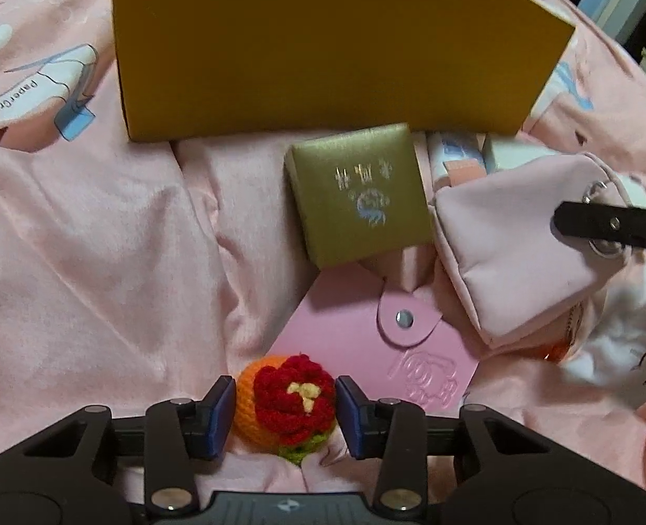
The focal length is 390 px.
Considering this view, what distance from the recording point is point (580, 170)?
17.7cm

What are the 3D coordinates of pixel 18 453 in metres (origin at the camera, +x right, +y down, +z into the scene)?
(-0.064, 0.039, 0.056)

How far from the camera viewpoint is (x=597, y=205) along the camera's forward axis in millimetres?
158

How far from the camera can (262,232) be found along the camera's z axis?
0.197 meters

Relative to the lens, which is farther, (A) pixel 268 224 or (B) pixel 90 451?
(A) pixel 268 224

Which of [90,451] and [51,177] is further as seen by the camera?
[51,177]

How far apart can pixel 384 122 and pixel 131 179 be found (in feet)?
0.534

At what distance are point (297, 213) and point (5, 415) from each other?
0.538 feet

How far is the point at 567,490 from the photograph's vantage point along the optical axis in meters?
0.053

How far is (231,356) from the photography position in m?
0.188

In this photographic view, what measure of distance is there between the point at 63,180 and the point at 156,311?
0.078m

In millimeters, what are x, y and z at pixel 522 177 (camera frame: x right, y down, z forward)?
(109, -48, 190)

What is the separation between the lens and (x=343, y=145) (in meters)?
0.172

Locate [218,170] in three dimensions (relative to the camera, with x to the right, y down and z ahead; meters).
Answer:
(-0.055, -0.050, 0.200)

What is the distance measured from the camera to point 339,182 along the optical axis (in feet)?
0.568

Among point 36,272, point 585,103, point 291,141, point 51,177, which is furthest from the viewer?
point 585,103

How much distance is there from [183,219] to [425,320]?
136mm

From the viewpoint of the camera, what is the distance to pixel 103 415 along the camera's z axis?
8.3 centimetres

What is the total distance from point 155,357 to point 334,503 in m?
0.130

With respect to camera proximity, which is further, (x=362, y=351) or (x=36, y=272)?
(x=362, y=351)

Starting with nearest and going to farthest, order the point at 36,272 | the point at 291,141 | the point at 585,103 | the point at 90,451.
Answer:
the point at 90,451 < the point at 36,272 < the point at 291,141 < the point at 585,103

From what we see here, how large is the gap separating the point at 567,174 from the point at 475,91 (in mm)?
99

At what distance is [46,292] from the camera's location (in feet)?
0.400
